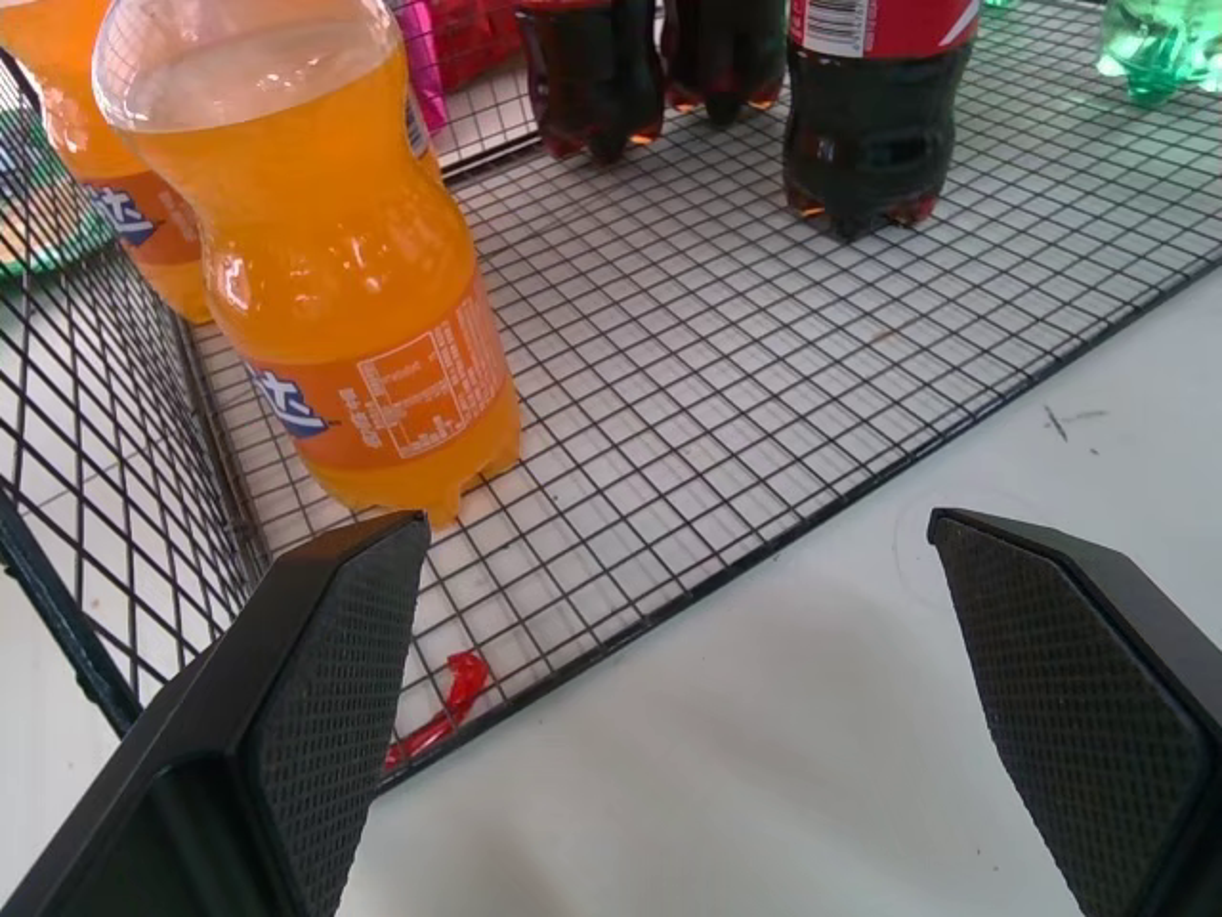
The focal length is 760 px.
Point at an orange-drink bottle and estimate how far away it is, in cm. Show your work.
Position in the image: (346, 287)
Endpoints: (208, 303), (439, 176)
Size in pixels = √((439 − 208)² + (303 − 176)²) = 264 px
True size ≈ 6.0 cm
Distance = focal length × true size / size in pixels = 760 × 6.0 / 264 = 17.3 cm
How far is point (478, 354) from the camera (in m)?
0.185
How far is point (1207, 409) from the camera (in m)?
0.203
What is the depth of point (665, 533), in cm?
19.7
